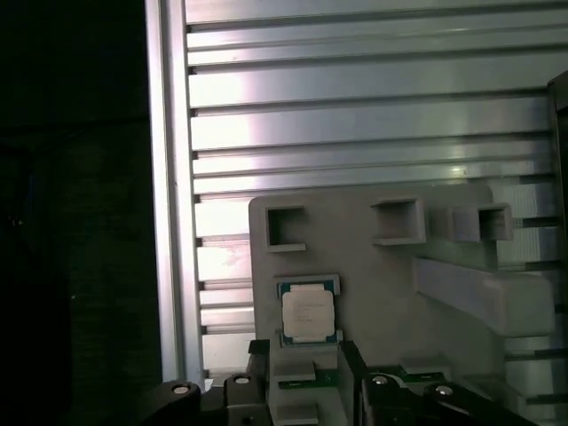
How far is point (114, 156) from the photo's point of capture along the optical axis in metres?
1.173

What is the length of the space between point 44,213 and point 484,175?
1.299 meters

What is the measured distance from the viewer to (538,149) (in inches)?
12.53

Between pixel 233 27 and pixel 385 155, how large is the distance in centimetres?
18.6

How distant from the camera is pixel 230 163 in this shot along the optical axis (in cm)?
32.4

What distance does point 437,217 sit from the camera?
313mm

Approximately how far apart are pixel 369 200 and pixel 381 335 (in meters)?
0.120

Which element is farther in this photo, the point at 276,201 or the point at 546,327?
the point at 276,201

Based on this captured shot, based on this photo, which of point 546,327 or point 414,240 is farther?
point 414,240

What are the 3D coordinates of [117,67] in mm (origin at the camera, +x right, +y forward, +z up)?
(-555, 1177, 505)

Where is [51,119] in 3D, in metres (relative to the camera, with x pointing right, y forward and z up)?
(-0.782, 1.179, 0.329)

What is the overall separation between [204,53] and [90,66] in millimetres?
1087

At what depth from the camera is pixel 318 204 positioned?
31.5 cm

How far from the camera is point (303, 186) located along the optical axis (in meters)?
0.322

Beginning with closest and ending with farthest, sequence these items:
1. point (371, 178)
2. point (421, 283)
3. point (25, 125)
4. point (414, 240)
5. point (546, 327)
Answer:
point (546, 327) < point (414, 240) < point (421, 283) < point (371, 178) < point (25, 125)

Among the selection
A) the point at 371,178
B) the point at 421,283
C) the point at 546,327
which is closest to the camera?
the point at 546,327

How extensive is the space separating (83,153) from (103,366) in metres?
0.710

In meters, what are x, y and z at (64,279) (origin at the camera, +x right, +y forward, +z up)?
(-0.724, 1.159, -0.208)

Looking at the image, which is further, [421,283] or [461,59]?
[461,59]

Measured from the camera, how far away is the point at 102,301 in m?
1.155

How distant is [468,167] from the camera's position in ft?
1.046

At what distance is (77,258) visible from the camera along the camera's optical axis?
1.162 meters
